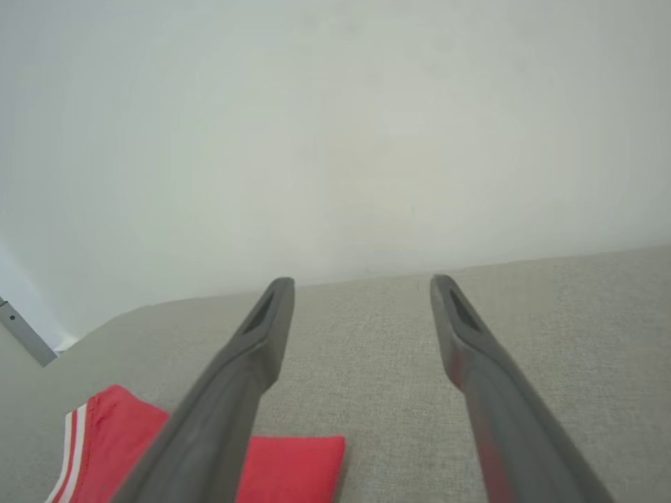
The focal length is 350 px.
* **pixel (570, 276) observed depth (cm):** 31
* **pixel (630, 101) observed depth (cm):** 38
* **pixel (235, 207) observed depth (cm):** 64
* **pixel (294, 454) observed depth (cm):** 22
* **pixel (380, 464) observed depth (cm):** 20
